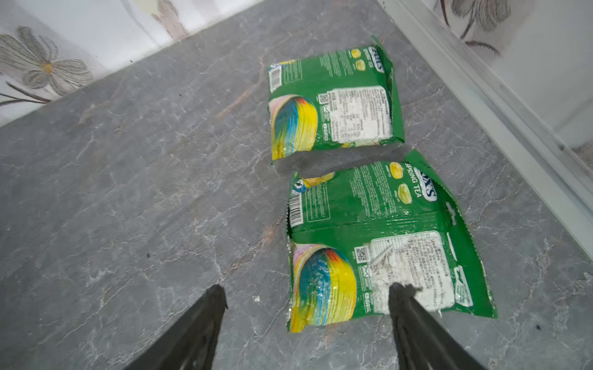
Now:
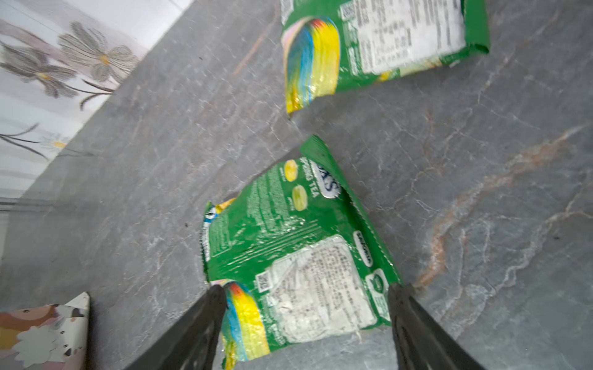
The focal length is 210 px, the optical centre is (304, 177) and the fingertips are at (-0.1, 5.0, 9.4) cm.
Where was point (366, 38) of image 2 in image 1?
[335, 119]
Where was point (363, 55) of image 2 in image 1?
[332, 129]
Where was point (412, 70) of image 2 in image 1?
[362, 144]
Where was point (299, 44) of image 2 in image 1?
[286, 112]
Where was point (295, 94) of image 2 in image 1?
[280, 147]
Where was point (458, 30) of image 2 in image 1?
[388, 127]
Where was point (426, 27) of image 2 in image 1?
[371, 121]
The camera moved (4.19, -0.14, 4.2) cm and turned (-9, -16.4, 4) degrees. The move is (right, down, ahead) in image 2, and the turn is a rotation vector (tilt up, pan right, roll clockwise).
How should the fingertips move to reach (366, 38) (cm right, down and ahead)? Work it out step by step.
Same point in image 1: (335, 119)
Lens distortion: small
Corrected for the turn = (335, 119) rotated by (9, 16.4, -4) degrees = (399, 69)
Disparity in x = 399 - 366 = 33 px
Pixels from centre = 399 - 304 = 95 px
Depth = (focal length * move right - pixels from centre * move ahead) / disparity = (210 * 4.19 - 95 * 4.2) / 33 = (879.9 - 399) / 33 = 480.9 / 33 = 14.6 cm
Right of the camera: about 4.3 cm
Down from the camera: about -9.1 cm
Offset = (right, down, depth) - fingertips = (4.3, -9.1, 14.6) - (-0.1, 5.0, 9.4) = (4.4, -14.1, 5.2) cm
Is that point where the fingertips would close? no
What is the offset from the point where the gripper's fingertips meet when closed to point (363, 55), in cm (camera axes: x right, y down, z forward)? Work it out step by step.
Same point in image 1: (332, 129)
Lens distortion: small
Corrected for the turn = (332, 129) rotated by (9, 16.4, -4) degrees = (396, 82)
Disparity in x = 396 - 363 = 33 px
Pixels from centre = 396 - 304 = 92 px
Depth = (focal length * move right - pixels from centre * move ahead) / disparity = (210 * 4.19 - 92 * 4.2) / 33 = (879.9 - 386.4) / 33 = 493.5 / 33 = 15.0 cm
Right of the camera: about 4.2 cm
Down from the camera: about -8.2 cm
Offset = (right, down, depth) - fingertips = (4.2, -8.2, 15.0) - (-0.1, 5.0, 9.4) = (4.3, -13.2, 5.6) cm
Is that point where the fingertips would close? no
